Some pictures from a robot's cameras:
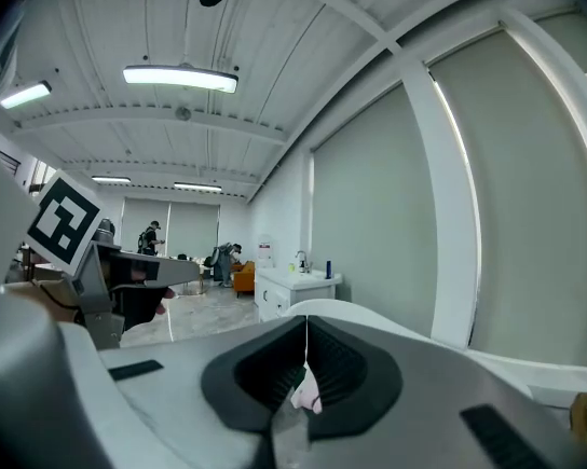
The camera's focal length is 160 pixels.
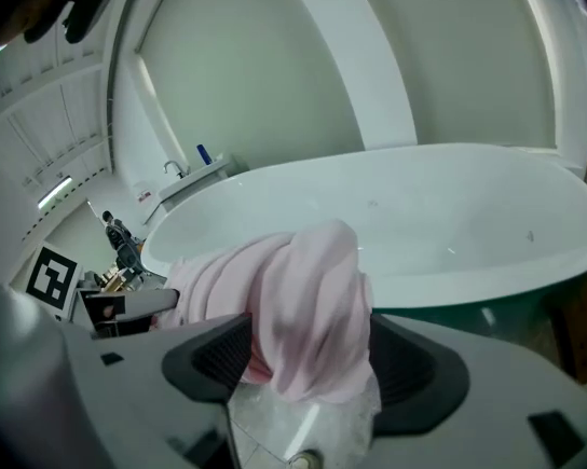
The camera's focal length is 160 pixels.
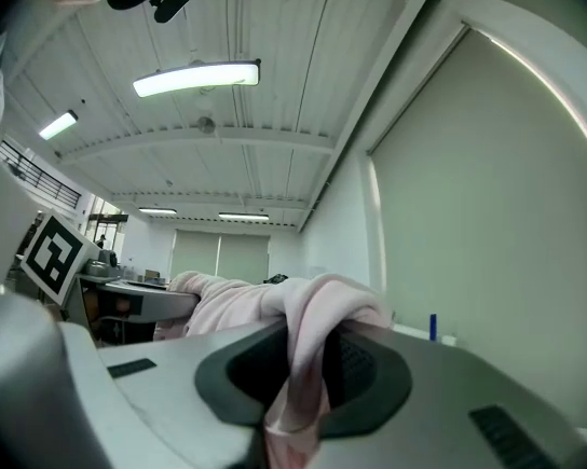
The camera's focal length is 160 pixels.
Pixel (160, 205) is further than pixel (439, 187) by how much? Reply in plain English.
Looks like 2.83 m.
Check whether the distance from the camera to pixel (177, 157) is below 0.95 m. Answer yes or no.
no
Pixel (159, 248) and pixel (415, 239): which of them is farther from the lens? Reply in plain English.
Pixel (159, 248) lies farther out.
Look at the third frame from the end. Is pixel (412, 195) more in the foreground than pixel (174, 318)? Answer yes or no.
yes
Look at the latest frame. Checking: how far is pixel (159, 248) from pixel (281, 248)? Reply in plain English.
That's roughly 3.98 m.
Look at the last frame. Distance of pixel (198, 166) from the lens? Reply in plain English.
Estimated at 2.54 m.
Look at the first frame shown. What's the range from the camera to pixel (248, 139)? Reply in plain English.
I'd say 2.57 m.
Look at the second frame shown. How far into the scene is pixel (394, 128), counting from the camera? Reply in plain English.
I'd say 0.49 m.
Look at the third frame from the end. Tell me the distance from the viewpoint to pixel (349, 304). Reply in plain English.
Somewhere near 1.15 m.
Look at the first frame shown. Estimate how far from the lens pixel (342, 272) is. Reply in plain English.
About 1.58 m.
